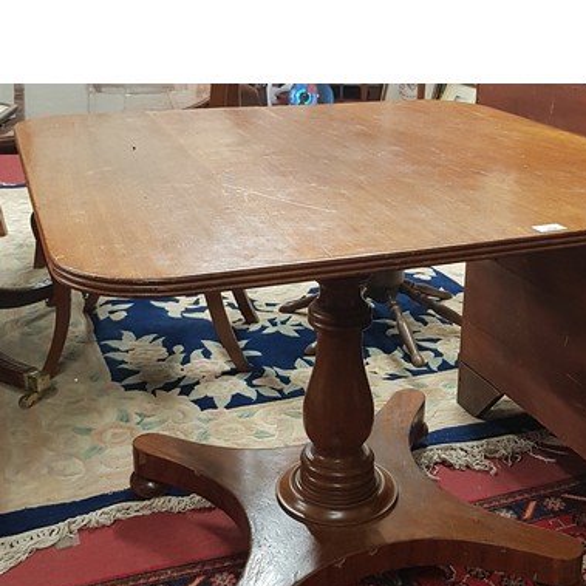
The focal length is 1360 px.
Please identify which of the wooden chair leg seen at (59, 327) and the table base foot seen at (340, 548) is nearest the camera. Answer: Looks like the table base foot.
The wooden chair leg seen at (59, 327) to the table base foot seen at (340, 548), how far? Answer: 98.0 cm
